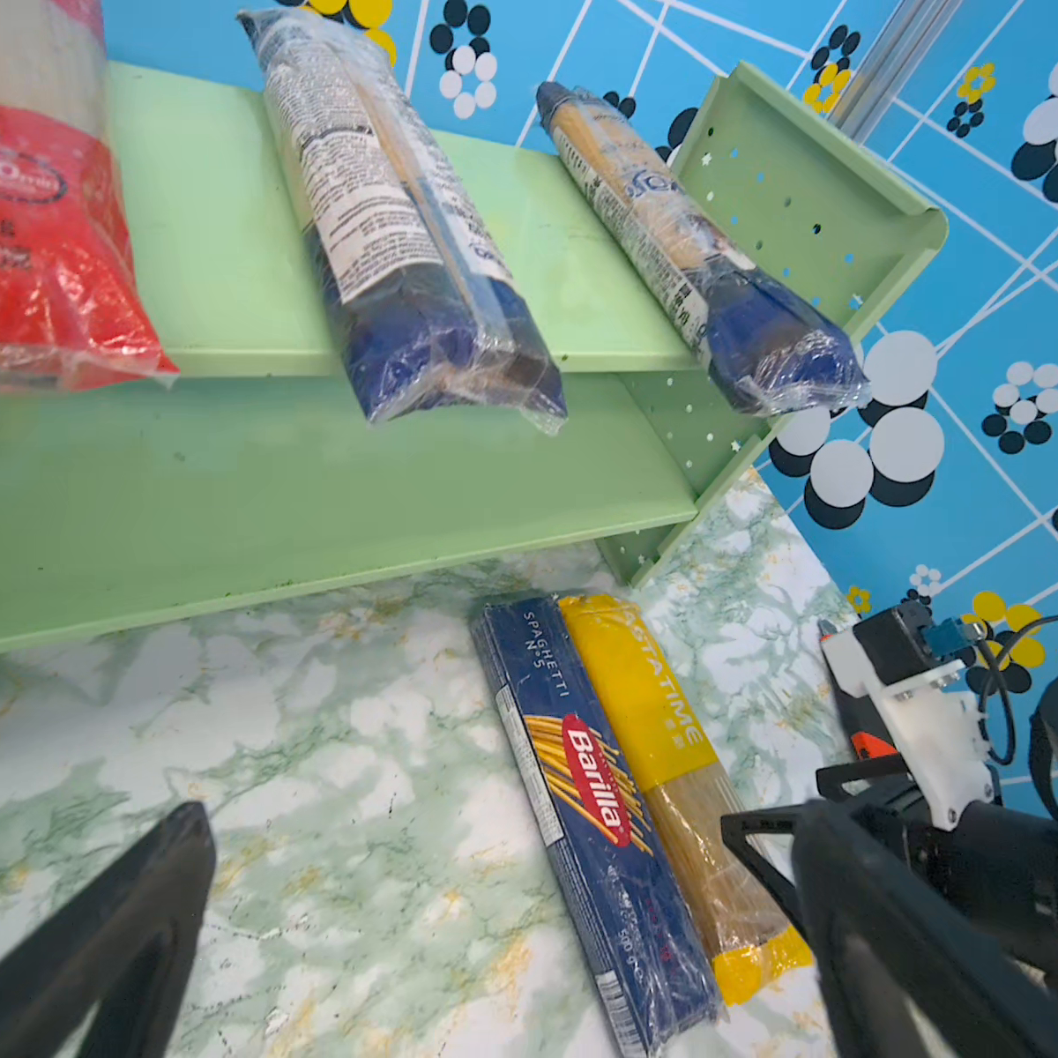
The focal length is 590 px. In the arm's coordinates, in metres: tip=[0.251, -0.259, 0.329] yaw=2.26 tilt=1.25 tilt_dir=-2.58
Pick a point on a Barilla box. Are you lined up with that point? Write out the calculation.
Barilla box: at (648, 964)
Where the gripper would land if lowered straight down: (282, 1017)
Gap right in the image ≈ 0.193 m
Gap up in the image ≈ 0.020 m
Image right, in the arm's axes = (cos(yaw), sin(yaw)) = (cos(2.26), sin(2.26)) = (-0.636, 0.772)
Image up, in the arm's axes = (-sin(yaw), cos(yaw)) = (-0.772, -0.636)
Move = gap right × image right + gap up × image up = 0.193 × (-0.636, 0.772) + 0.020 × (-0.772, -0.636) = (-0.138, 0.136) m
New position = tip + move = (0.251, -0.259) + (-0.138, 0.136) = (0.113, -0.123) m
Distance to move = √((-0.138)² + 0.136²) = 0.194 m
Lined up (within 0.02 m)? 0.194 ≥ 0.02, so no
